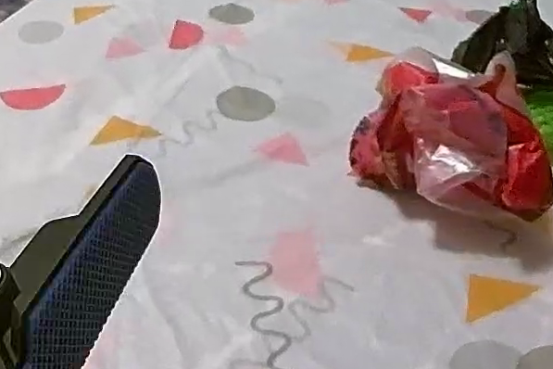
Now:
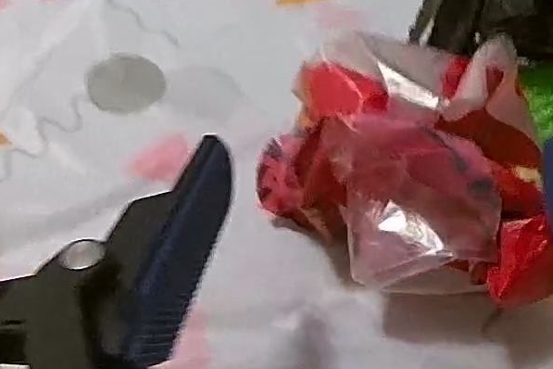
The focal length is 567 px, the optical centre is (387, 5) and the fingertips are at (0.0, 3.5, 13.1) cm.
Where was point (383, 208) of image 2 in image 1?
[435, 149]
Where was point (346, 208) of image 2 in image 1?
[412, 154]
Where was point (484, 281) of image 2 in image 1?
[500, 195]
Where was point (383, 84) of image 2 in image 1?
[436, 70]
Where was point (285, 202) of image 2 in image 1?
[367, 166]
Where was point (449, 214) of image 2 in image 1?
[476, 153]
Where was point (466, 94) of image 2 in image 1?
[486, 75]
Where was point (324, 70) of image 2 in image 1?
[399, 67]
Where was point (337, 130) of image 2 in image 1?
[409, 97]
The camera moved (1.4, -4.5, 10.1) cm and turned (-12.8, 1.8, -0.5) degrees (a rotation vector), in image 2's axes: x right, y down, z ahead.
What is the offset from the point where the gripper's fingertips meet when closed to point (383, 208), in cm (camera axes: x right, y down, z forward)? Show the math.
Same point in image 1: (435, 149)
Lens distortion: small
Corrected for the turn = (435, 149) rotated by (12.8, -1.8, 0.5) degrees = (415, 20)
Disparity in y = 20 - 208 = -188 px
Pixels from centre = 20 - 5 = 15 px
Depth = (focal length · move down - pixels from centre · move ahead) / disparity = (567 · (-4.5) - 15 · 10.1) / (-188) = (-2551.5 - 151.5) / (-188) = -2703 / (-188) = 14.4 cm
Right of the camera ≈ -0.1 cm
Down from the camera ≈ 5.4 cm
From the fingertips = (right, down, depth) - fingertips = (-0.1, 5.4, 14.4) - (0.0, 3.5, 13.1) = (-0.1, 1.9, 1.3) cm
Is that point where the fingertips would close? no
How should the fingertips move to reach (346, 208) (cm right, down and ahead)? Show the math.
Same point in image 1: (412, 154)
Lens distortion: small
Corrected for the turn = (412, 154) rotated by (12.8, -1.8, 0.5) degrees = (393, 24)
Disparity in y = 24 - 208 = -184 px
Pixels from centre = 24 - 5 = 19 px
Depth = (focal length · move down - pixels from centre · move ahead) / disparity = (567 · (-4.5) - 19 · 10.1) / (-184) = (-2551.5 - 191.9) / (-184) = -2743.4 / (-184) = 14.9 cm
Right of the camera ≈ -1.1 cm
Down from the camera ≈ 5.6 cm
From the fingertips = (right, down, depth) - fingertips = (-1.1, 5.6, 14.9) - (0.0, 3.5, 13.1) = (-1.1, 2.1, 1.8) cm
Is that point where the fingertips would close? no
